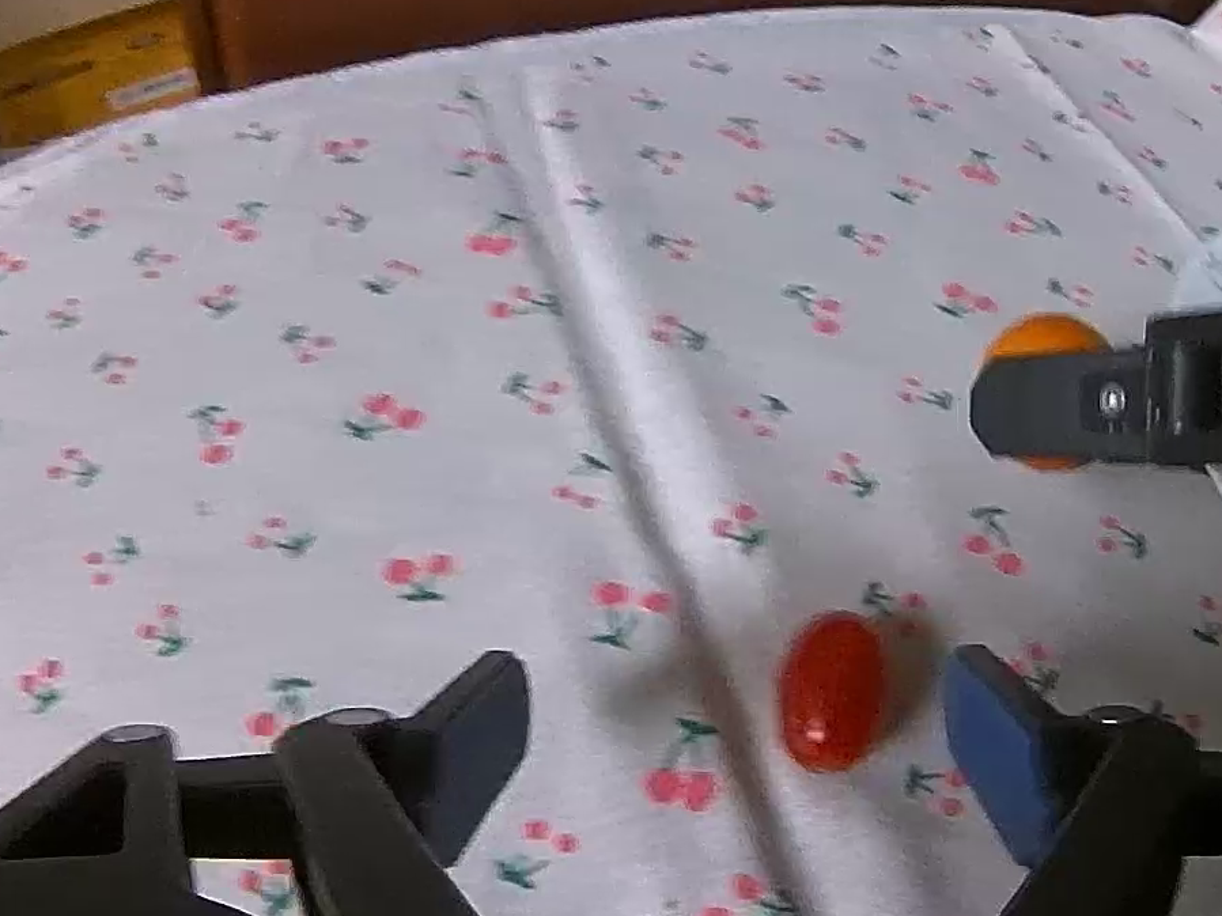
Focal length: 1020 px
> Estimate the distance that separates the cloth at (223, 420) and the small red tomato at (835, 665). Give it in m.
They're about 0.155 m apart.
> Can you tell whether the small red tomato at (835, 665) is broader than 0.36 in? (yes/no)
yes
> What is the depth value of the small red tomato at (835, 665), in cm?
The depth is 18.1 cm.
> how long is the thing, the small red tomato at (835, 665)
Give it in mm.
30 mm, roughly.
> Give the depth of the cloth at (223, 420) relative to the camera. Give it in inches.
8.8 in from the camera.
